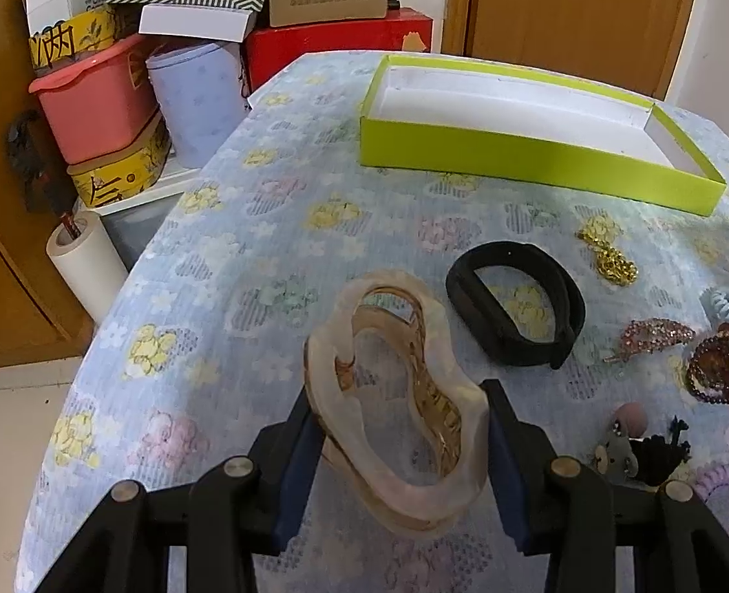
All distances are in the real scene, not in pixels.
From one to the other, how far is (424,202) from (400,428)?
132 mm

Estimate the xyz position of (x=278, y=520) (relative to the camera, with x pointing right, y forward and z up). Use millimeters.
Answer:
(-17, 66, -43)

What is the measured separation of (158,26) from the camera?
0.514 meters

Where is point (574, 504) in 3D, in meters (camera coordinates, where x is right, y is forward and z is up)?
(0.038, 0.060, -0.040)

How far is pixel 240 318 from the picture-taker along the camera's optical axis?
171 mm

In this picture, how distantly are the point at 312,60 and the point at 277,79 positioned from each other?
59mm

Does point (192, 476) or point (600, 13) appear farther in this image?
point (600, 13)

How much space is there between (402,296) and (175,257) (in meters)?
0.131

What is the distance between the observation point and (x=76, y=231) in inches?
25.30

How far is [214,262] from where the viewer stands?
0.194 metres

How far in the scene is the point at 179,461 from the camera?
12.8 cm

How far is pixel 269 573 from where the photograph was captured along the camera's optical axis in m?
0.103

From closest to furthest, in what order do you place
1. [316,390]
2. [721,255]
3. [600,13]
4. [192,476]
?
1. [316,390]
2. [192,476]
3. [721,255]
4. [600,13]

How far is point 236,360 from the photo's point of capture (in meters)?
0.157

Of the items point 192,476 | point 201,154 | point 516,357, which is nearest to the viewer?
point 192,476

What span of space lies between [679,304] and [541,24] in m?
1.037

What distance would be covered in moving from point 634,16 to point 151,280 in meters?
1.406

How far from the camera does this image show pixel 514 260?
18.2cm

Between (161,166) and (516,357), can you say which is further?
(161,166)

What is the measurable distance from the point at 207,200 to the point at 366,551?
0.209m

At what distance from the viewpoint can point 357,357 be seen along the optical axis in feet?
0.517

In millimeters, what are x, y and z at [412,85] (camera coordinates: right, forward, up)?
(41, 331, 196)
